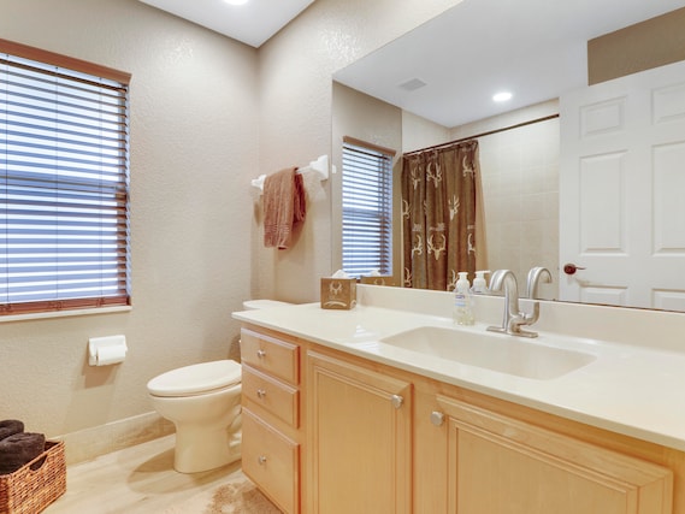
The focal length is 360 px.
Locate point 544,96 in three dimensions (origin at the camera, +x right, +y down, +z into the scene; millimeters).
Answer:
(702, -556, 1255)

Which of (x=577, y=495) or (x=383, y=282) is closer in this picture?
(x=577, y=495)

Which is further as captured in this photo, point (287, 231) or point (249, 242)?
point (249, 242)

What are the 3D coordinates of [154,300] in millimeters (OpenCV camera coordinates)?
(-1133, 261, 2141)

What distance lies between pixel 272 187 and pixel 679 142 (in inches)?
73.4

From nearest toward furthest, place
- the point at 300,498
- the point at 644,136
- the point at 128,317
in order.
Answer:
the point at 644,136 → the point at 300,498 → the point at 128,317

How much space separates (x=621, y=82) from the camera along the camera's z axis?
109 cm

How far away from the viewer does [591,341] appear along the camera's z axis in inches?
43.3

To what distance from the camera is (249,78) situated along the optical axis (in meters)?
2.56

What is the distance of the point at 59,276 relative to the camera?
187 cm

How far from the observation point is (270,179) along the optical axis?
228cm

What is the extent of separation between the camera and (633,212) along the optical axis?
106 cm

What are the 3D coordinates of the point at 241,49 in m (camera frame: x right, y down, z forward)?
(-0.71, -1.46, 2.51)

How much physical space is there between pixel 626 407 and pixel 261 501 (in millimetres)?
1539

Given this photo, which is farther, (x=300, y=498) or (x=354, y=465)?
(x=300, y=498)

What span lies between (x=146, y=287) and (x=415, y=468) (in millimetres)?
1840

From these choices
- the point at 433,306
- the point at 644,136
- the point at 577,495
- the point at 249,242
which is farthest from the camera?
the point at 249,242

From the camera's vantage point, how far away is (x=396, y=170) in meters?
1.72

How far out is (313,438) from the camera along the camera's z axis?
1.22 m

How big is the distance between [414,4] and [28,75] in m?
1.91

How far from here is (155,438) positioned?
2.14 m

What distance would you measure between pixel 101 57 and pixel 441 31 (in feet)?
5.93

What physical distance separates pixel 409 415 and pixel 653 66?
3.90ft
